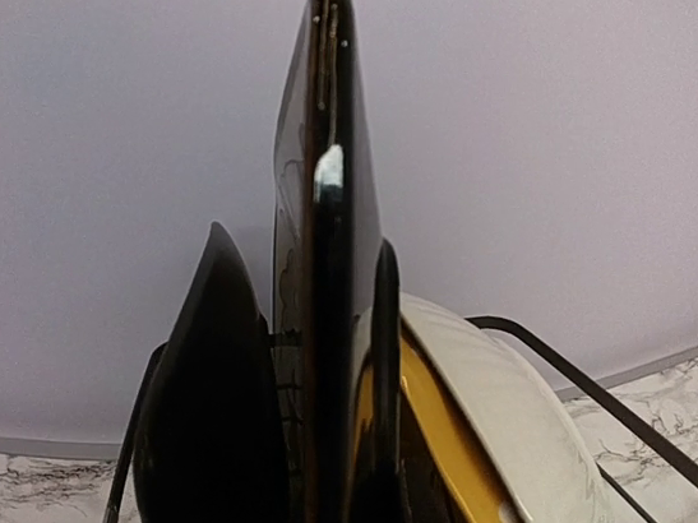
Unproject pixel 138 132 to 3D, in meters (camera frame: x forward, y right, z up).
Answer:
(0.259, -0.143, 0.087)

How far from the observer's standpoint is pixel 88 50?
0.762 ft

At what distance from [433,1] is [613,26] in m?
0.194

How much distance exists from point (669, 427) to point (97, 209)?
0.536 metres

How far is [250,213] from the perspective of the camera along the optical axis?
0.295m

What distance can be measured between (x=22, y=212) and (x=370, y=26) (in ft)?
0.938

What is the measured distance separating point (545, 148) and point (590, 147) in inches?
2.20

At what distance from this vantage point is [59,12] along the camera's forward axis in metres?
0.217

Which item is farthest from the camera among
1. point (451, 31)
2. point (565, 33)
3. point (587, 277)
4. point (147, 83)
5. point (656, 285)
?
point (656, 285)

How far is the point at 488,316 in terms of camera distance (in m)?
0.363

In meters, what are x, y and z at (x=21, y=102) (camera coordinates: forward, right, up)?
(0.229, -0.232, 0.110)

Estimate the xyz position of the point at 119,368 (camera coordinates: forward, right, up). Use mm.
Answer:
(305, -183, -85)

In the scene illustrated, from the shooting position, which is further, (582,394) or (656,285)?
(656,285)

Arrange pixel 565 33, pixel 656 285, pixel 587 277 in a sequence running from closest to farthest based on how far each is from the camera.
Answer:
pixel 565 33 < pixel 587 277 < pixel 656 285

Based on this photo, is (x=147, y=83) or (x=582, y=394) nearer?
(x=147, y=83)

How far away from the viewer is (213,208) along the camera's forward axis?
0.944 ft

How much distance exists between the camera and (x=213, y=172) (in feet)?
0.921

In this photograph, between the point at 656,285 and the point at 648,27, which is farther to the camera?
the point at 656,285

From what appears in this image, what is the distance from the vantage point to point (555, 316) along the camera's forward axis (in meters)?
0.393

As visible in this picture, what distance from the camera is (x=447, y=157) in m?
0.316

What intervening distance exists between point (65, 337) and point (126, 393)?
0.068 m

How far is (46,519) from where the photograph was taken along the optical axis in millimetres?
214

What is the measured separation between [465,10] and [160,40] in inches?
8.78
